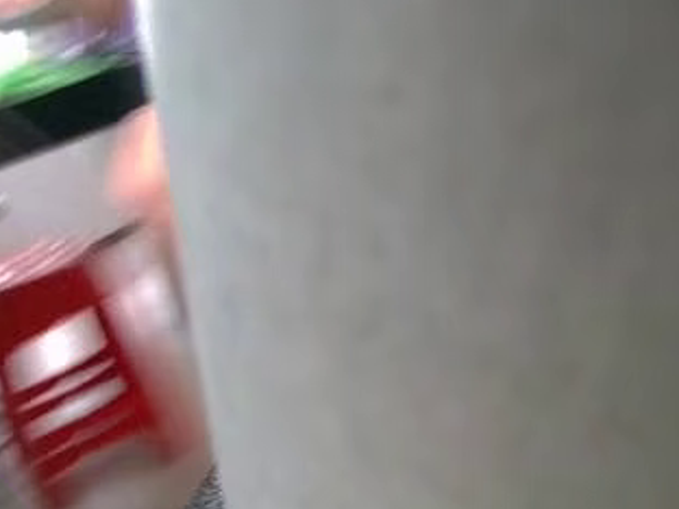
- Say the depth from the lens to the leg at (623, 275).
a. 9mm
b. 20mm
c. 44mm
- c. 44mm
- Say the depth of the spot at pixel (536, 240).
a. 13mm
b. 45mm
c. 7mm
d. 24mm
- b. 45mm
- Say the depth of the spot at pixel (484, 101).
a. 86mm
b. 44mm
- b. 44mm
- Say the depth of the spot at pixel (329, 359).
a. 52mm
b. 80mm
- a. 52mm
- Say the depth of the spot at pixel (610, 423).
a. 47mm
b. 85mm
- a. 47mm
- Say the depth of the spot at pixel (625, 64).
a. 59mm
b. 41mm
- b. 41mm
